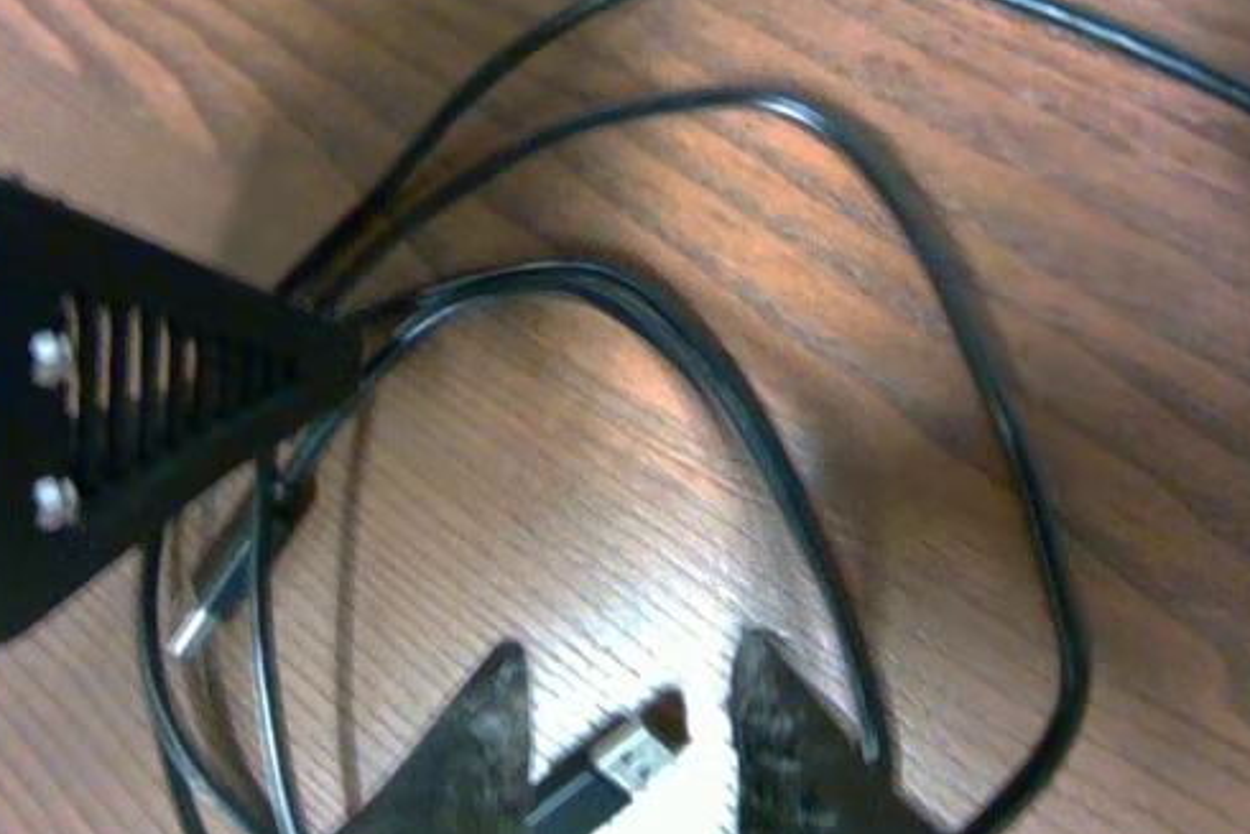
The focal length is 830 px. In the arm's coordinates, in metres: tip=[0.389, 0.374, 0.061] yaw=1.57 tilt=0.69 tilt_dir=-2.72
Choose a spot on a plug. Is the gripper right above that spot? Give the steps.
Plug: pixel (621, 756)
Where the gripper would land: (722, 672)
Offset right in the picture ≈ -0.020 m
Offset up in the picture ≈ -0.016 m
Picture right, in the arm's axes = (cos(yaw), sin(yaw)) = (cos(1.57), sin(1.57)) = (0.001, 1.000)
Picture up, in the arm's axes = (-sin(yaw), cos(yaw)) = (-1.000, 0.001)
Move = offset right × picture right + offset up × picture up = -0.020 × (0.001, 1.000) + (-0.016) × (-1.000, 0.001) = (0.016, -0.020) m
Goal = tip + move = (0.389, 0.374) + (0.016, -0.020) = (0.405, 0.354) m
Length of the move = √(0.016² + (-0.020)²) = 0.026 m
Lined up (within 0.02 m)? 0.026 ≥ 0.02, so no
